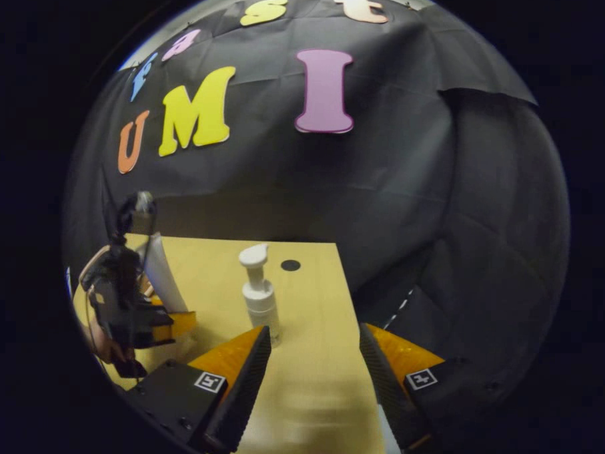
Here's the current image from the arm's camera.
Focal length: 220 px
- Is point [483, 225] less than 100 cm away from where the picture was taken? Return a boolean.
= True
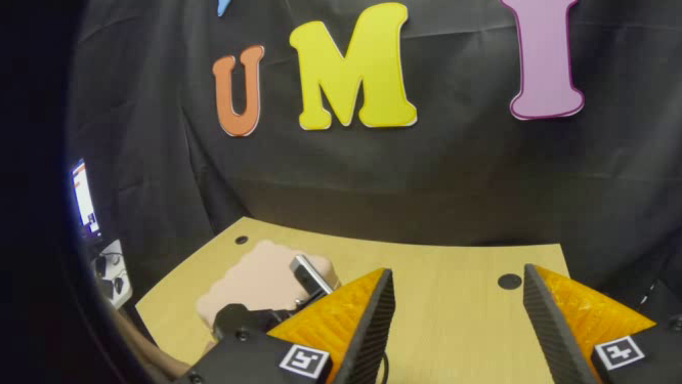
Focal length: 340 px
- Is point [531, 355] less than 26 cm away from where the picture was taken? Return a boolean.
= False
